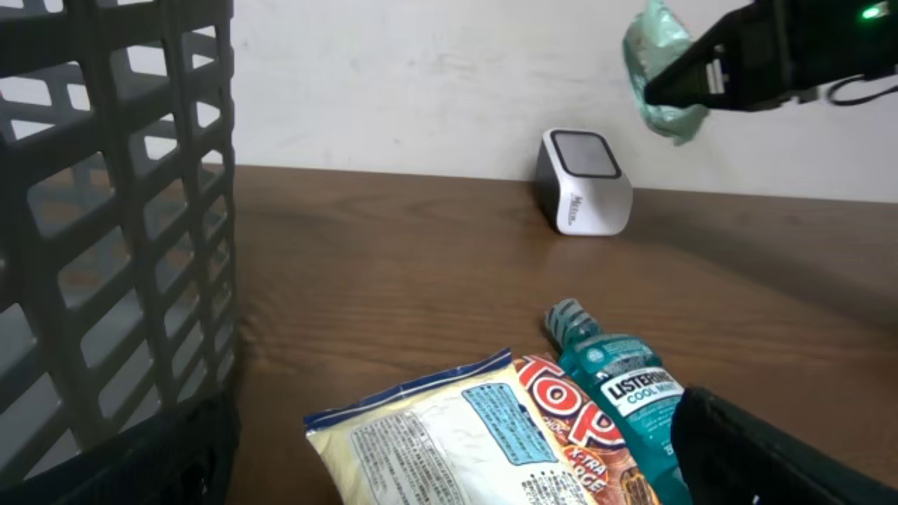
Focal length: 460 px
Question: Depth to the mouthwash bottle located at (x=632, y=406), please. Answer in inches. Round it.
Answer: It's about 11 in away.

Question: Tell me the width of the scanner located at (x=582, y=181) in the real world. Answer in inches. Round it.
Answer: Maybe 4 in.

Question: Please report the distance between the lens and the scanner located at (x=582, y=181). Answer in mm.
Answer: About 483 mm.

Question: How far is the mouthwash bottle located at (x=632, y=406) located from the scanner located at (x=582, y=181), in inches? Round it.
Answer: approx 11 in

